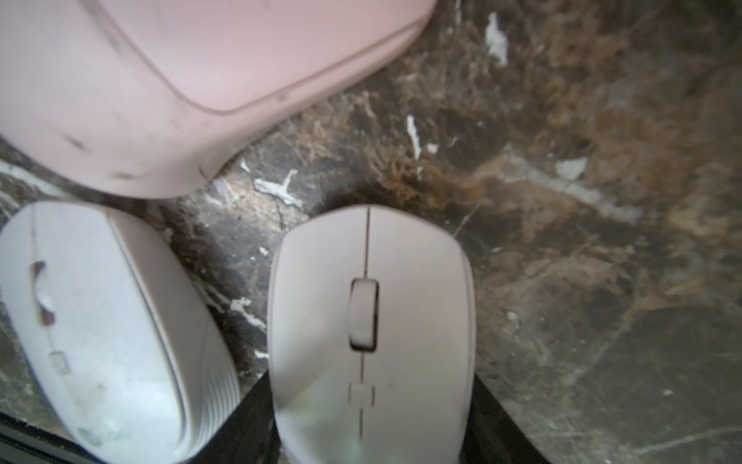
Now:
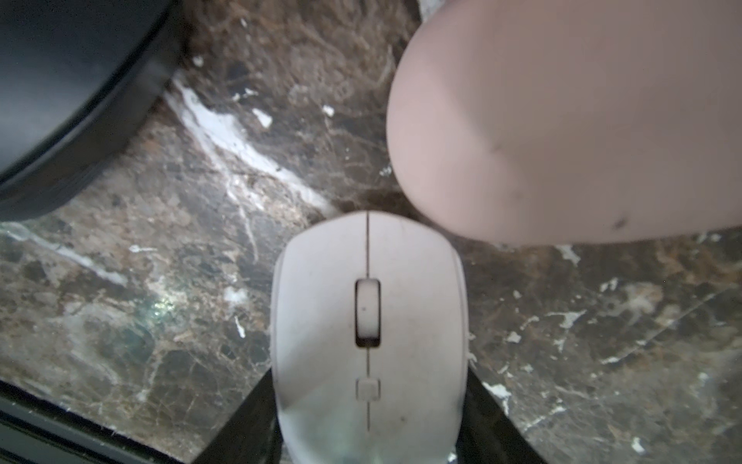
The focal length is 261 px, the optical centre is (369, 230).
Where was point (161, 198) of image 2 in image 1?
out of view
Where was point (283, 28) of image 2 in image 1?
out of view
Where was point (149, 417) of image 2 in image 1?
[42, 408]
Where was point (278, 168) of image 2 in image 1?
[10, 167]
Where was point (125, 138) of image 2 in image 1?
out of view
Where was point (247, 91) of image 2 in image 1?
out of view
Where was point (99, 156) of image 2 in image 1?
out of view
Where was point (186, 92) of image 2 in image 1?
out of view
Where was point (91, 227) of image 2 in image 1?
out of view
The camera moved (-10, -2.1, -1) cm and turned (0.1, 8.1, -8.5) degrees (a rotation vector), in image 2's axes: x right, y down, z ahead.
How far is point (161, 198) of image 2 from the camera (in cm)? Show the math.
Match in image 1: out of view, so can't triangulate
Depth ≈ 8.4 cm
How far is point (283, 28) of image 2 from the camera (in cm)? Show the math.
Match in image 1: out of view, so can't triangulate
Depth ≈ 6.8 cm
